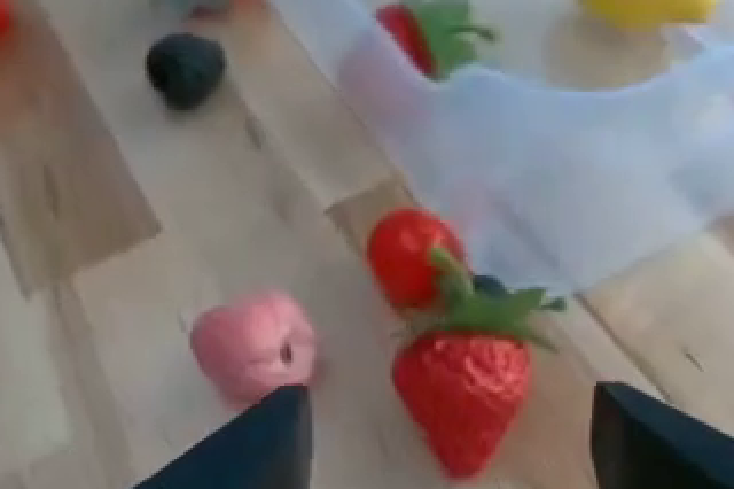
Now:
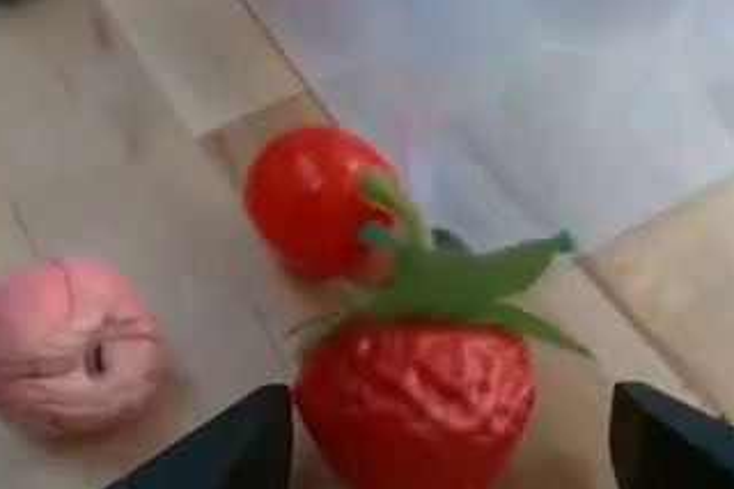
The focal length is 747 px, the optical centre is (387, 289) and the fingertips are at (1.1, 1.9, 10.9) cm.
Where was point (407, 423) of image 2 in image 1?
[464, 387]
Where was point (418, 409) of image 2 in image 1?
[470, 379]
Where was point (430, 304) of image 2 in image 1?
[473, 323]
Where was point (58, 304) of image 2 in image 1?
[269, 322]
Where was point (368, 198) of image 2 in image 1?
[444, 258]
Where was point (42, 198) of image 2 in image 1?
[223, 249]
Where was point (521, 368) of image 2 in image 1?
[525, 359]
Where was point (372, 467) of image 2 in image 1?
[439, 413]
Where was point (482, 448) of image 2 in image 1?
[505, 402]
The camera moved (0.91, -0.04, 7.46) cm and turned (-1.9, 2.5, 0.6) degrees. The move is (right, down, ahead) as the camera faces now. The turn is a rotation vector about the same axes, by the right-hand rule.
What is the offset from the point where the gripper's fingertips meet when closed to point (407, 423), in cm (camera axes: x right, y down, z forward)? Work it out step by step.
Same point in image 1: (464, 387)
Lens distortion: small
Corrected for the turn = (464, 387) rotated by (1.9, -2.5, -0.6) degrees = (432, 361)
Parallax in y = 361 - 423 = -62 px
Pixels from centre = 361 - 289 = 72 px
Depth = (focal length × move down - pixels from centre × move ahead) / parallax = (747 × (-0.04) - 72 × 7.46) / (-62) = (-29.88 - 537.12) / (-62) = -567 / (-62) = 9.1 cm
Right of the camera = (x - centre x) × depth / focal length = (407 - 387) × 9.1 / 747 = 0.2 cm
Down from the camera = (y - centre y) × depth / focal length = (423 - 289) × 9.1 / 747 = 1.6 cm
From the fingertips = (right, down, depth) - fingertips = (0.2, 1.6, 9.1) - (1.1, 1.9, 10.9) = (-0.9, -0.3, -1.8) cm
Between the fingers? yes
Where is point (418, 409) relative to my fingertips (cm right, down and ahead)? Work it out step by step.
Same point in image 1: (470, 379)
Lens distortion: small
Corrected for the turn = (470, 379) rotated by (1.9, -2.5, -0.6) degrees = (438, 353)
Parallax in y = 353 - 409 = -56 px
Pixels from centre = 353 - 289 = 64 px
Depth = (focal length × move down - pixels from centre × move ahead) / parallax = (747 × (-0.04) - 64 × 7.46) / (-56) = (-29.88 - 477.44) / (-56) = -507.32 / (-56) = 9.1 cm
Right of the camera = (x - centre x) × depth / focal length = (418 - 387) × 9.1 / 747 = 0.4 cm
Down from the camera = (y - centre y) × depth / focal length = (409 - 289) × 9.1 / 747 = 1.5 cm
From the fingertips = (right, down, depth) - fingertips = (0.4, 1.5, 9.1) - (1.1, 1.9, 10.9) = (-0.7, -0.4, -1.8) cm
Between the fingers? maybe
